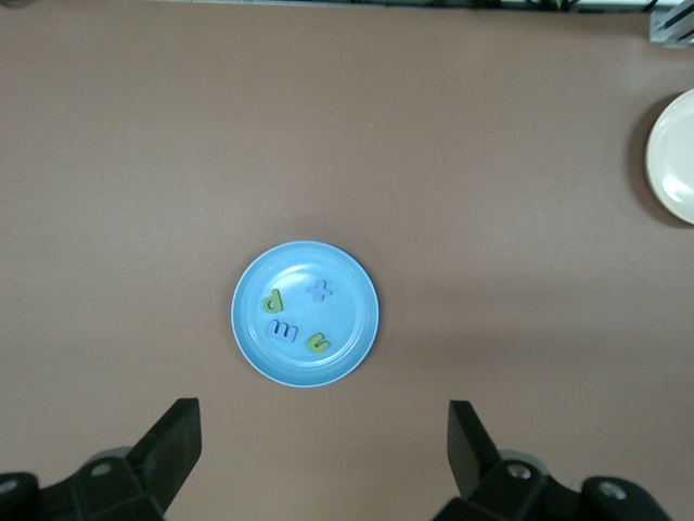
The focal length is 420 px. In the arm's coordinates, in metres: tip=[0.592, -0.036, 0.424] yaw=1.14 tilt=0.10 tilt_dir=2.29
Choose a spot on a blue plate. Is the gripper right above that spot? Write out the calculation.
Blue plate: pixel (305, 304)
Spot straight below the gripper: (331, 311)
Offset right in the image ≈ -0.036 m
Offset up in the image ≈ 0.011 m
Image right, in the arm's axes = (cos(yaw), sin(yaw)) = (cos(1.14), sin(1.14)) = (0.418, 0.909)
Image up, in the arm's axes = (-sin(yaw), cos(yaw)) = (-0.909, 0.418)
Move = offset right × image right + offset up × image up = -0.036 × (0.418, 0.909) + 0.011 × (-0.909, 0.418) = (-0.025, -0.028) m
New position = tip + move = (0.592, -0.036) + (-0.025, -0.028) = (0.567, -0.064) m
Distance to move = √((-0.025)² + (-0.028)²) = 0.038 m
Lined up (within 0.02 m)? 0.038 ≥ 0.02, so no
